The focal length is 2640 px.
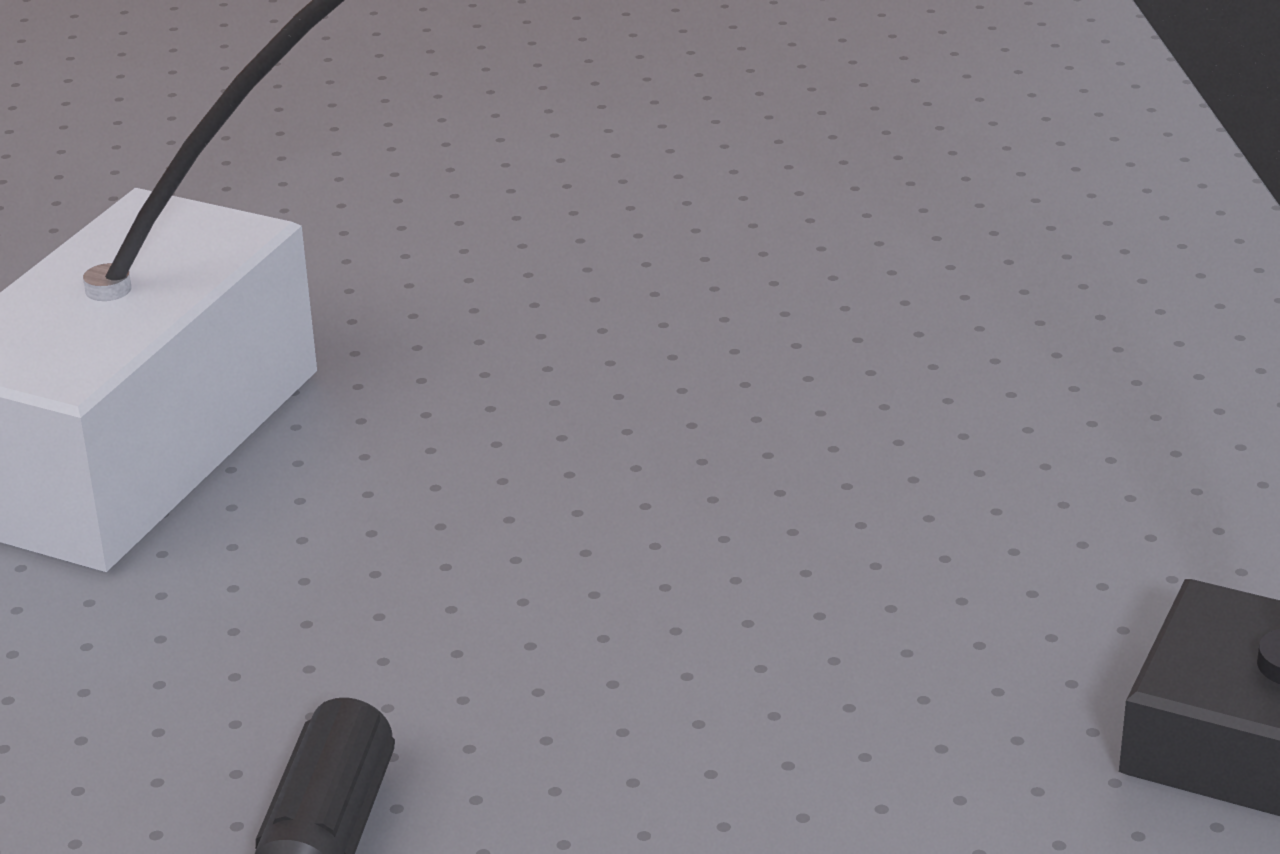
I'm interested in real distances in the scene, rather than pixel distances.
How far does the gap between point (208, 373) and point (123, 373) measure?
1.67 inches

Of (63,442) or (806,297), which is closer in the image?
(63,442)

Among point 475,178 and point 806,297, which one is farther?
point 475,178

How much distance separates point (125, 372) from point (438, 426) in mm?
110

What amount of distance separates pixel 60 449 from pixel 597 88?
332 millimetres

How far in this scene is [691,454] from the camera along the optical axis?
781mm

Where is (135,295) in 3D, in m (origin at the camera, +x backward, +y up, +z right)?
(-0.757, 0.038, -0.145)

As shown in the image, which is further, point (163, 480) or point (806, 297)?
point (806, 297)

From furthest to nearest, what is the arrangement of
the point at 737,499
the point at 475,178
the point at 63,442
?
1. the point at 475,178
2. the point at 737,499
3. the point at 63,442

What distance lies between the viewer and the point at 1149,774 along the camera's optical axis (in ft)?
2.139

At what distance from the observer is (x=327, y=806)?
623 mm

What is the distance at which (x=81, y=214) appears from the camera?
2.998ft

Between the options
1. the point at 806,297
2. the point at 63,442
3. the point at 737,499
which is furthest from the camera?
the point at 806,297

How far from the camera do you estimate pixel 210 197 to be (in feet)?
3.025

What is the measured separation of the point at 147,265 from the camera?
0.771 m

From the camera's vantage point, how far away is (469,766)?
666 millimetres

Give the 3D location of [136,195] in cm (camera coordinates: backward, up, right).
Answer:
(-80.7, 7.1, -15.4)

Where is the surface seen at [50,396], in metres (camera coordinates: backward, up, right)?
(-0.713, 0.008, -0.159)

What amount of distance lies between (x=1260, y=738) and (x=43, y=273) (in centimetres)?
37.0

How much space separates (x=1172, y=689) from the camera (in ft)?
2.110

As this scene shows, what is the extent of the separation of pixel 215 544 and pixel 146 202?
9.8cm

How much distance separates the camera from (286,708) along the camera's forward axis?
0.687 metres

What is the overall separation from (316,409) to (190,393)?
59mm
